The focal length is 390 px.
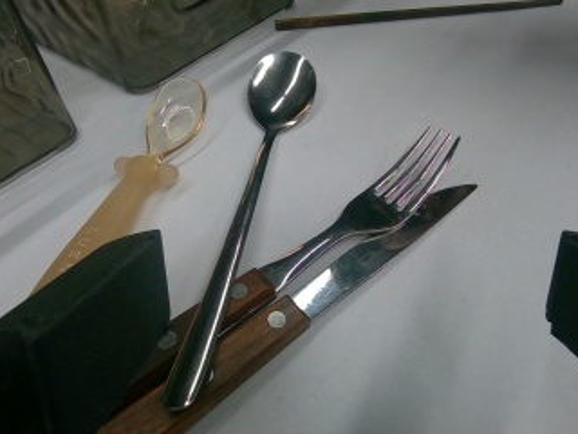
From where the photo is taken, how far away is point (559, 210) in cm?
17.4

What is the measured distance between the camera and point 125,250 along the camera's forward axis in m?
0.075

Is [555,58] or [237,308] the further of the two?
[555,58]

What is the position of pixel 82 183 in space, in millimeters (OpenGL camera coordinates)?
(-89, 15, -178)

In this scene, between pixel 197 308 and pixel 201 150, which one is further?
pixel 201 150

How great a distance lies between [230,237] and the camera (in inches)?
5.95

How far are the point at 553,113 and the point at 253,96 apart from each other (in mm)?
178

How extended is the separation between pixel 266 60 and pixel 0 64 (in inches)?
4.56

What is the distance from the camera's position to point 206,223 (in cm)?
16.5

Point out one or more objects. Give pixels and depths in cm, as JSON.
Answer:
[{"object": "steel spoon", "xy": [237, 235], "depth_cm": 15.2}, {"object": "wooden-handled knife", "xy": [372, 252], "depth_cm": 15.2}, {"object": "wooden-handled fork", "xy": [391, 194], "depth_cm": 17.4}, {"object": "amber plastic spoon", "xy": [150, 154], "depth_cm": 18.4}]

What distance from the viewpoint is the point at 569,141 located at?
20.5 centimetres

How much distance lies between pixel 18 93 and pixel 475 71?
9.79 inches

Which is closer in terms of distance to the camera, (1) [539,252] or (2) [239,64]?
(1) [539,252]

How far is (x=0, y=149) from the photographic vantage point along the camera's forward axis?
168 mm

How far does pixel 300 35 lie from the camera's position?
265 mm

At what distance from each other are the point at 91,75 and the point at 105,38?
3.7cm

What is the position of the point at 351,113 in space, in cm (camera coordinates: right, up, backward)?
(3.5, 5.7, -21.4)

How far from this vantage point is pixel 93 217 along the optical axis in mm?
149
